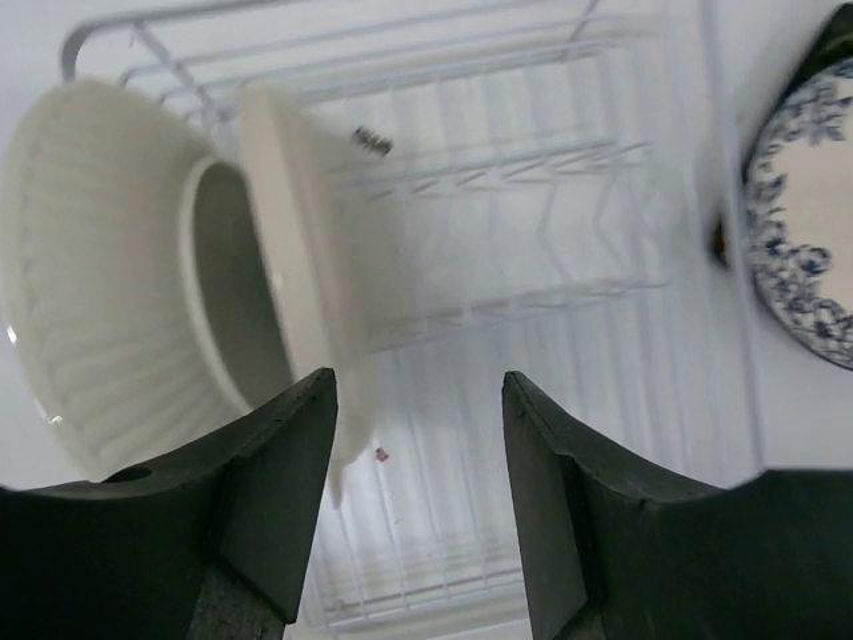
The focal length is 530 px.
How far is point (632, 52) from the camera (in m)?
0.36
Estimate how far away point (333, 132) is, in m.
0.35
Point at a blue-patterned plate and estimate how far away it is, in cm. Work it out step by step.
Position in the image: (801, 167)
Endpoints: (799, 88), (799, 340)
Apparent span = 340 - 88 = 252 px
Actual span: about 16.7 cm
Depth = focal length * actual span / apparent span = 530 * 16.7 / 252 = 35.1 cm
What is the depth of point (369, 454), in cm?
38.2
